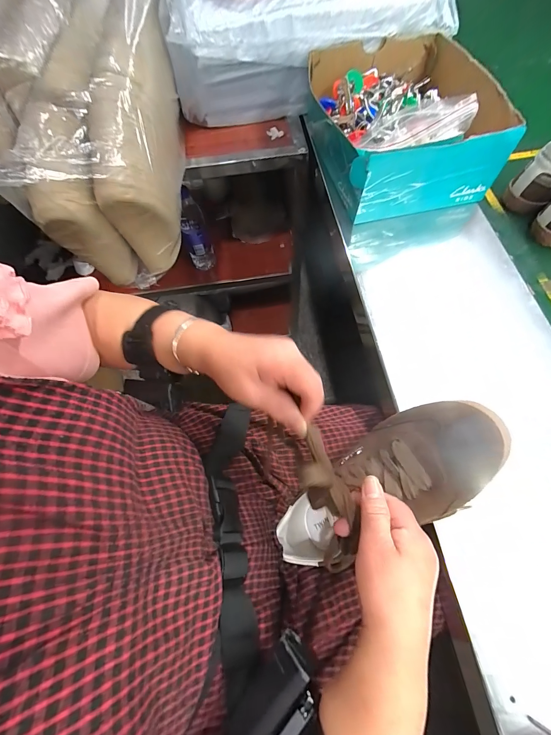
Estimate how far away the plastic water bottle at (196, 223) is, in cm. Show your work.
Opposite edges: (181, 186), (207, 271)
Physical size ≈ 23.1 cm
Size in pixels = √((207 − 181)² + (271 − 186)²) = 89 px
Focal length ≈ 300 px
Depth = focal length × physical size ÷ size in pixels = 300 × 23.1 ÷ 89 = 77.9 cm
